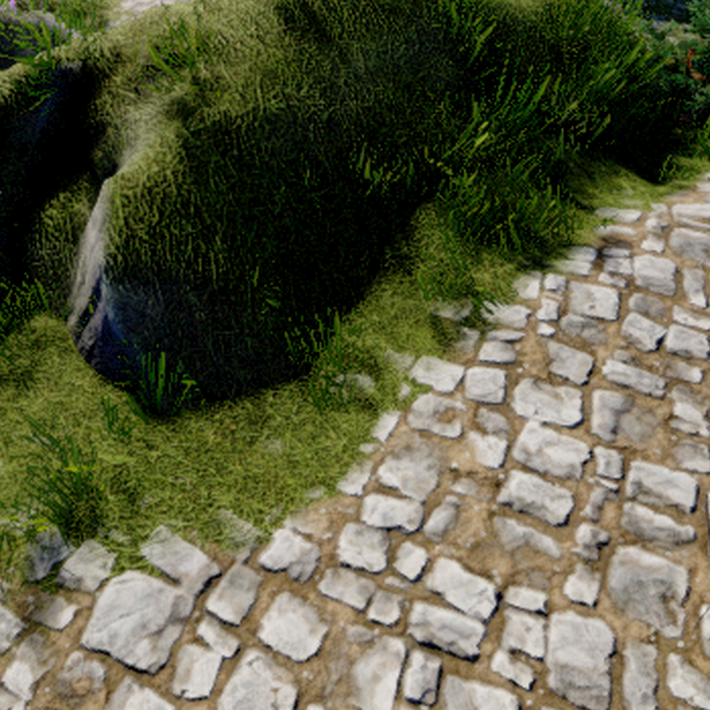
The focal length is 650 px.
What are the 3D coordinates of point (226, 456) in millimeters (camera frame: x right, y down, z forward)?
(-791, 603, 4095)

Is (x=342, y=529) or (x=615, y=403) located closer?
(x=342, y=529)

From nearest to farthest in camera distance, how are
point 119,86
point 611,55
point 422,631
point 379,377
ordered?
1. point 422,631
2. point 379,377
3. point 119,86
4. point 611,55

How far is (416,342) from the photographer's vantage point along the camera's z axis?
4.59 meters

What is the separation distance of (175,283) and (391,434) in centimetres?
174

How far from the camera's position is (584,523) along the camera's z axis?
365 centimetres

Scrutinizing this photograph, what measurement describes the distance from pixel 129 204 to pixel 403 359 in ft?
7.09

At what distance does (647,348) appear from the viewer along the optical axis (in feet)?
14.2

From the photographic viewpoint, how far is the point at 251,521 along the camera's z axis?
3.80 metres

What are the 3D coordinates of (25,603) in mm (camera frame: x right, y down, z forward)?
(-1743, 1287, 3588)

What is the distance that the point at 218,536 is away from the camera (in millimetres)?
3755

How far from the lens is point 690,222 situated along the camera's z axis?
5.23 metres

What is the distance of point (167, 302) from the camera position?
431cm

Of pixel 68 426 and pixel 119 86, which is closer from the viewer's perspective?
pixel 68 426

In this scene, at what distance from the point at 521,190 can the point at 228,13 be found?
299 centimetres

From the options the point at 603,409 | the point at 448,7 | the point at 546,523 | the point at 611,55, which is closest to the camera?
the point at 546,523

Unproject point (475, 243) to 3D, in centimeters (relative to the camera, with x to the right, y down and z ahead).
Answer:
(95, -91, 512)

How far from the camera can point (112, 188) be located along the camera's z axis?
4415 millimetres

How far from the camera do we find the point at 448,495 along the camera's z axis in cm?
380

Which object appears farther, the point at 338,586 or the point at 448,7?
the point at 448,7

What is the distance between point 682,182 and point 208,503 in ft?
16.6

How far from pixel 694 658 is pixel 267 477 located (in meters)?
2.36

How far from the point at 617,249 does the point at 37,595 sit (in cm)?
449
